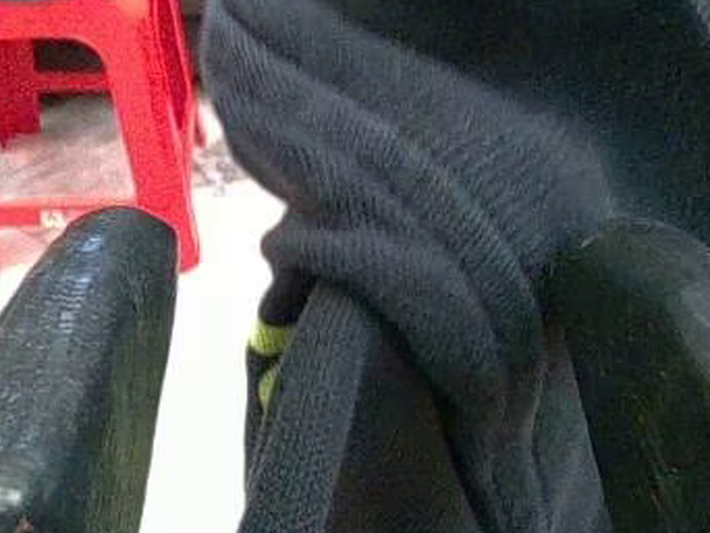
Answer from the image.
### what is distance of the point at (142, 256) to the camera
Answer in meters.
0.083

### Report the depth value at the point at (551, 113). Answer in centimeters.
11.1

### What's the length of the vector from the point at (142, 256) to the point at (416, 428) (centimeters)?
3.8

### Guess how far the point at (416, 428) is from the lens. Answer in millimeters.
99

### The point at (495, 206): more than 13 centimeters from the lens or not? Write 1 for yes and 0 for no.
0

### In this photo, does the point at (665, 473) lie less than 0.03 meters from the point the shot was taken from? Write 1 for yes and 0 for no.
0

